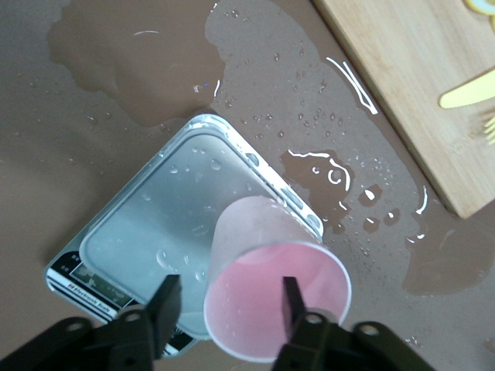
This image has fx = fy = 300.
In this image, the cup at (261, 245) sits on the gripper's right.
